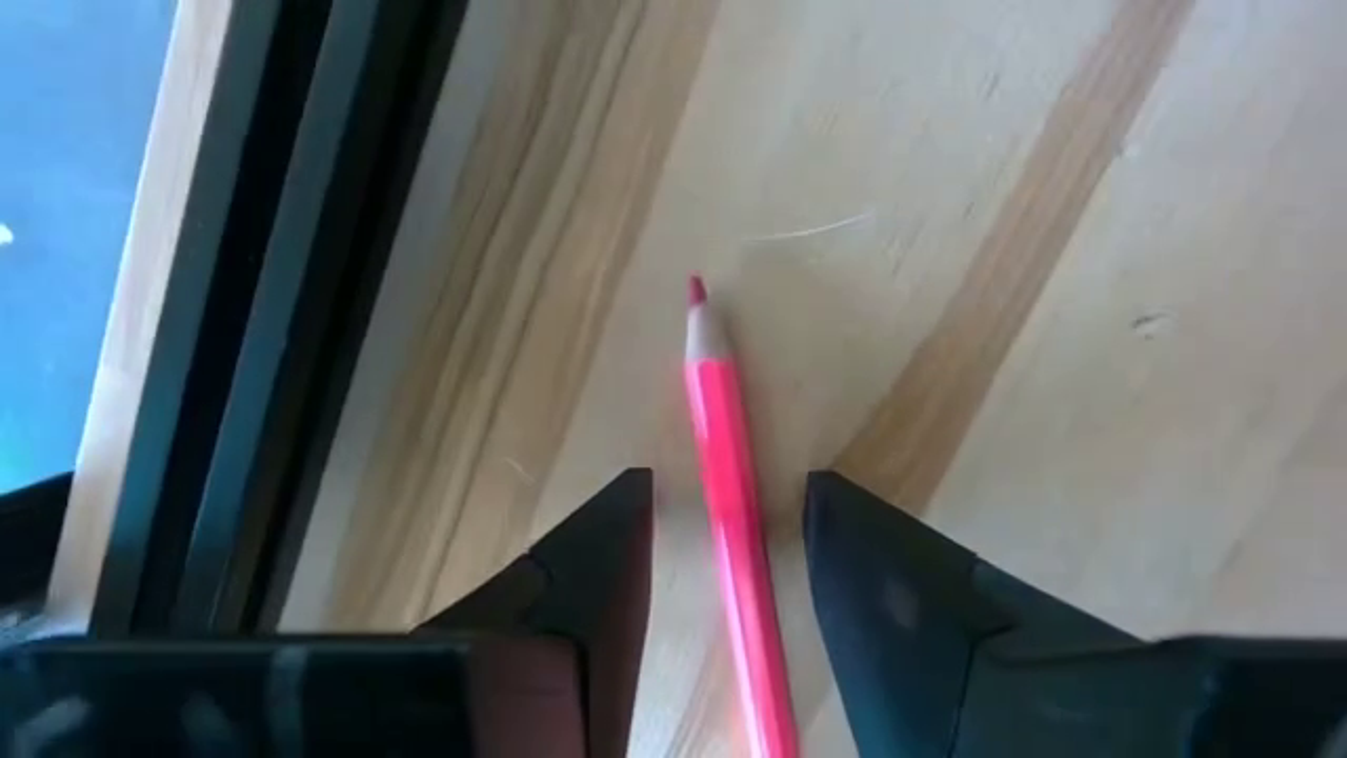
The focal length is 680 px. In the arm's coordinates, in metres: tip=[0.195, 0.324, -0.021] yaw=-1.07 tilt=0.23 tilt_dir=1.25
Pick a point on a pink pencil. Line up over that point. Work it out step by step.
Pink pencil: pixel (733, 506)
Where the gripper would land: (741, 503)
Gap right in the picture ≈ 0.000 m
Gap up in the picture ≈ 0.004 m
Picture right, in the arm's axes = (cos(yaw), sin(yaw)) = (cos(-1.07), sin(-1.07)) = (0.480, -0.877)
Picture up, in the arm's axes = (-sin(yaw), cos(yaw)) = (0.877, 0.480)
Move = gap right × picture right + gap up × picture up = 0.000 × (0.480, -0.877) + 0.004 × (0.877, 0.480) = (0.004, 0.002) m
Target = tip + move = (0.195, 0.324) + (0.004, 0.002) = (0.199, 0.326) m
Distance to move = √(0.004² + 0.002²) = 0.004 m
Lined up to begin with (within 0.02 m)? 0.004 < 0.02, so yes
